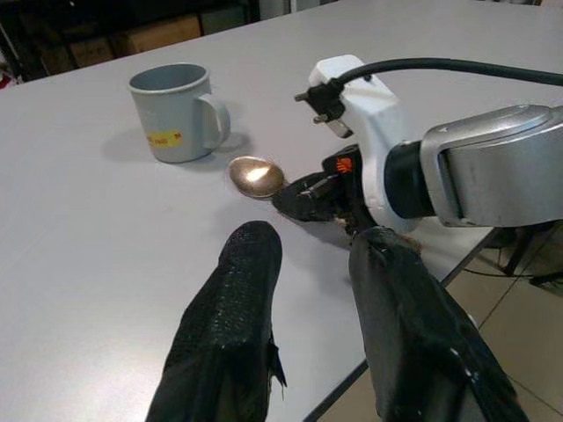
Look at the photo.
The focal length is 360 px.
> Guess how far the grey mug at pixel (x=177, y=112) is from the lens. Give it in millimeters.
345
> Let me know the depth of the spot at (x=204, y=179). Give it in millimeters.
355
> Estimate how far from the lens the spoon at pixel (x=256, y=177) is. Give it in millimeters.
340
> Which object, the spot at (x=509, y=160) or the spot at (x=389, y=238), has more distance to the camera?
spot at (x=509, y=160)
